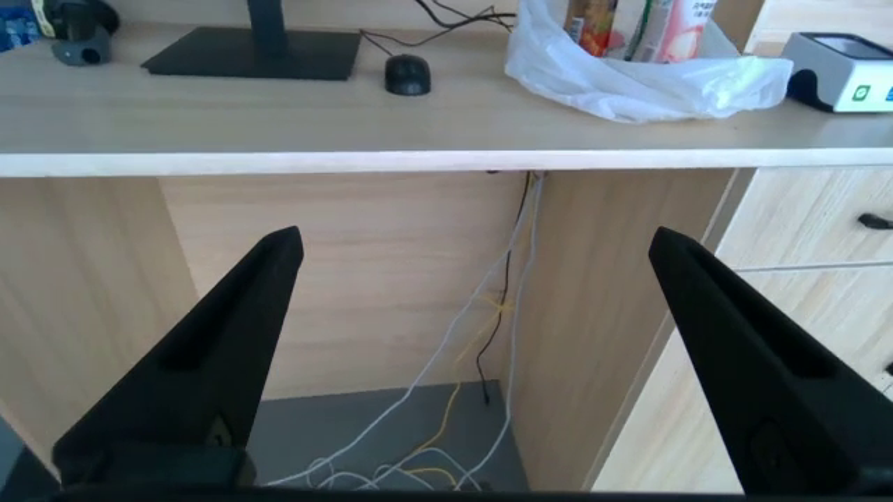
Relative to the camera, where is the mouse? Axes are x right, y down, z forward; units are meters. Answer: (-0.040, -0.199, 0.470)
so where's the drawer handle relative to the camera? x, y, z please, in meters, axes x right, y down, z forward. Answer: (0.481, -0.042, 0.497)
